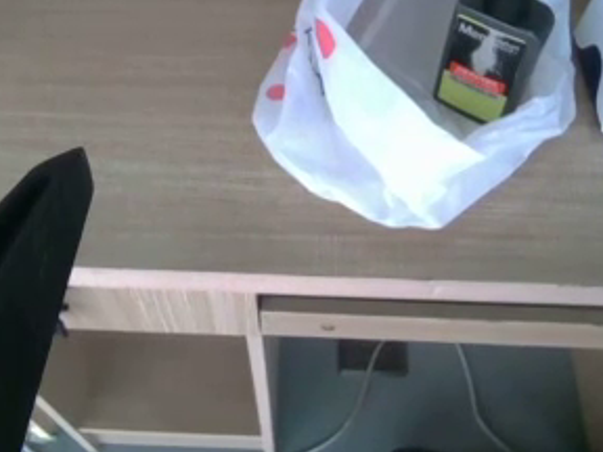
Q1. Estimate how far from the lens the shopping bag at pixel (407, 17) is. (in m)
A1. 0.574

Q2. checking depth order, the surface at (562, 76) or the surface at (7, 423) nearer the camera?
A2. surface at (7, 423)

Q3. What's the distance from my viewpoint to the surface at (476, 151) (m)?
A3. 0.394

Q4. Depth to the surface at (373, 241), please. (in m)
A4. 0.461

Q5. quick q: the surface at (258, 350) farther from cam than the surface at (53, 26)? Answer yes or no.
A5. Yes.

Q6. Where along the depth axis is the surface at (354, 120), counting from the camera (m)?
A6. 0.429

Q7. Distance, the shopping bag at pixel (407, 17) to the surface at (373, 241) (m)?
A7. 0.218

